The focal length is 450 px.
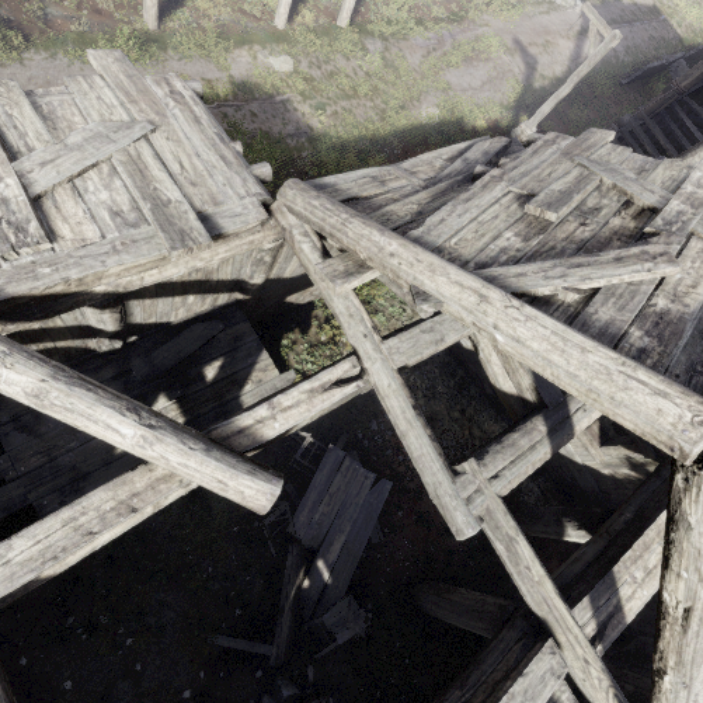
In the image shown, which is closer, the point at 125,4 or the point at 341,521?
the point at 341,521

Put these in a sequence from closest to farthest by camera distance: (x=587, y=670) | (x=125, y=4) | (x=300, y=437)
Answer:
(x=587, y=670), (x=300, y=437), (x=125, y=4)

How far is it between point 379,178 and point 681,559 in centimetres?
568

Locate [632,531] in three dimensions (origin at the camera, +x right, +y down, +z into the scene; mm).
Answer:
(3996, 2556, 6511)

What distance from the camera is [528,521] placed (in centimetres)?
874

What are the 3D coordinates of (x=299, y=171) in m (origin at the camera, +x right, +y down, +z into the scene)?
(-1.56, -5.34, 13.24)

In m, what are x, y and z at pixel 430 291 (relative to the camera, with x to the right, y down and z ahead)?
(0.75, -0.58, 4.32)

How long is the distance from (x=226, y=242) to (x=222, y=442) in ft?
8.60

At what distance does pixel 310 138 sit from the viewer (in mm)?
13723

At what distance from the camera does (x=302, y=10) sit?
15828mm

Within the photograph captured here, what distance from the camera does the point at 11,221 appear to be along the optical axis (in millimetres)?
4542

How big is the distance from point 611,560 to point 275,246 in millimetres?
6400

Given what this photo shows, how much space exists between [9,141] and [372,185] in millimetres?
4441

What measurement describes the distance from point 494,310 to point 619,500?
321 inches

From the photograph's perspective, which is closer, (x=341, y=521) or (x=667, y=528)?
(x=667, y=528)

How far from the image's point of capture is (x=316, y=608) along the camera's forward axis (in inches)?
327

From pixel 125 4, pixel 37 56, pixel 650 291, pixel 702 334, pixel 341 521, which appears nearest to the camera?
pixel 702 334

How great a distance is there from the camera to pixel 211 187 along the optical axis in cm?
560

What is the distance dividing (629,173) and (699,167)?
40.8 inches

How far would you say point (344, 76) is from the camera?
15.0 meters

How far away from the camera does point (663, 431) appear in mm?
3109

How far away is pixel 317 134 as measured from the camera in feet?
45.5

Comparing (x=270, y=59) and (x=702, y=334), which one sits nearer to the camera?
(x=702, y=334)
